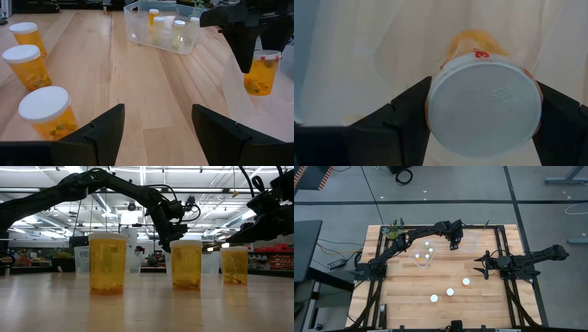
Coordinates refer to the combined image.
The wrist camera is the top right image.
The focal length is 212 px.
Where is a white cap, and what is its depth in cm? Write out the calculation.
Position in the image: (484, 106)
Edges: (427, 105), (541, 105)
Size in pixels = 541 - 427 = 114 px
Physical size ≈ 4.1 cm
Depth = focal length × physical size / size in pixels = 212 × 4.1 / 114 = 7.6 cm
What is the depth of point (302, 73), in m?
0.150
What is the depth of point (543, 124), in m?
0.081
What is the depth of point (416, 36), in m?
0.146
